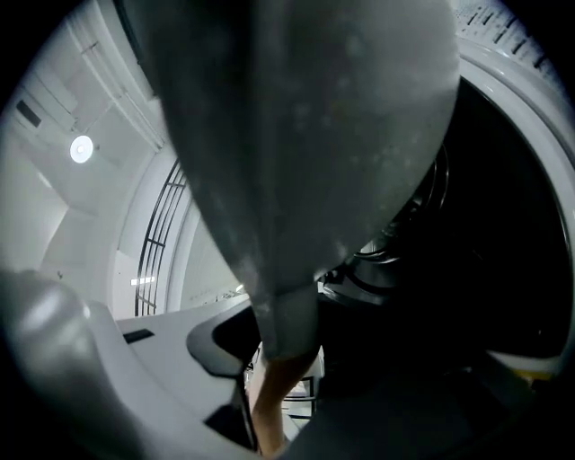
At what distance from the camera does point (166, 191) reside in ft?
7.509

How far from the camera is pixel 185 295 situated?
210.2cm

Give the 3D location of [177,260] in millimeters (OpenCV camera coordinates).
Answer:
(-1966, 541, 1971)

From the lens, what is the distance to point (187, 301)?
2227 mm

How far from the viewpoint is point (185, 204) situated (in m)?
2.093

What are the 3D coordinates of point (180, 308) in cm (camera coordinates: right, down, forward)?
(-197.9, 144.0, 186.8)

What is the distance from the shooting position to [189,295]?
2.302 m

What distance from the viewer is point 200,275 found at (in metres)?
2.807

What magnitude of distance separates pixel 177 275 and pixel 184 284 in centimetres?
21.2

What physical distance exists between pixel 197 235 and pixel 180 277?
80.9 cm

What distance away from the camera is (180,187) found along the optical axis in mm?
2337

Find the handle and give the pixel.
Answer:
[278, 385]

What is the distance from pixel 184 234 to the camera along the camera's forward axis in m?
2.062
